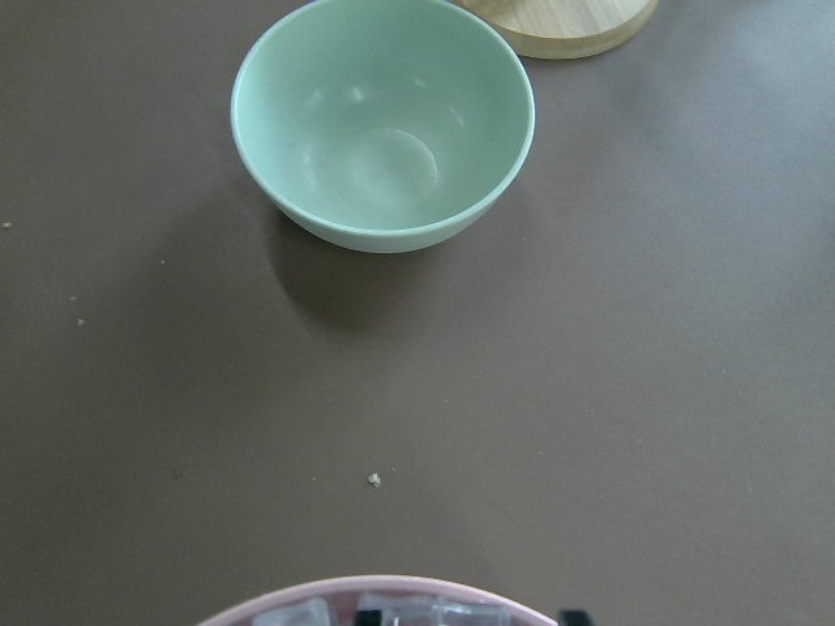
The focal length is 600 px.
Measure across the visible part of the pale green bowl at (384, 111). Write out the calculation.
Physical span ≈ 13.0 cm
Edge pixels: (232, 125), (532, 125)
Span in the image = 532 - 232 = 300 px
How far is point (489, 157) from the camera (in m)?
0.29
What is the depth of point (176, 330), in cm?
28.5
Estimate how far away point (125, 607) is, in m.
0.24
